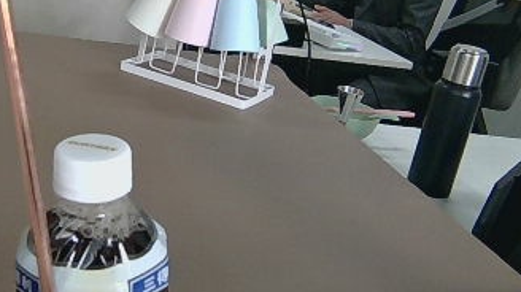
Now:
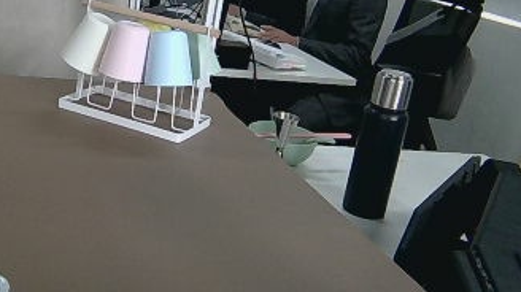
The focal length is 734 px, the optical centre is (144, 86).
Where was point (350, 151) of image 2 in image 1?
[413, 130]
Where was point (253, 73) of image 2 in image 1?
[307, 52]
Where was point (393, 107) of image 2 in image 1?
[466, 83]
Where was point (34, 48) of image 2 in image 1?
[88, 16]
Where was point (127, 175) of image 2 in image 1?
[195, 137]
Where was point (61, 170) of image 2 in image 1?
[128, 128]
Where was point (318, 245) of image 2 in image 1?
[393, 214]
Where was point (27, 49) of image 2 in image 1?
[82, 18]
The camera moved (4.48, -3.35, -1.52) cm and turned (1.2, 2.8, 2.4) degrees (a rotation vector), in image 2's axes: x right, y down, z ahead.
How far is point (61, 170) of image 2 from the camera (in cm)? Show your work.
In image 1: (128, 128)
Lens distortion: small
Without the rotation = (128, 128) rotated by (-1.2, -2.8, -2.4) degrees = (94, 145)
Parallax in x = 94 - 61 = 33 px
Pixels from centre = 94 - 144 = -50 px
Depth = (focal length * move right - pixels from centre * move ahead) / parallax = (734 * 4.48 - (-50) * (-1.52)) / 33 = (3288.32 - 76) / 33 = 3212.32 / 33 = 97.3 cm
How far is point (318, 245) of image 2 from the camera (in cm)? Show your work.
In image 1: (393, 214)
Lens distortion: small
Without the rotation = (393, 214) rotated by (-1.2, -2.8, -2.4) degrees = (360, 218)
Parallax in x = 360 - 318 = 42 px
Pixels from centre = 360 - 144 = 216 px
Depth = (focal length * move right - pixels from centre * move ahead) / parallax = (734 * 4.48 - 216 * (-1.52)) / 42 = (3288.32 - (-328.32)) / 42 = 3616.64 / 42 = 86.1 cm
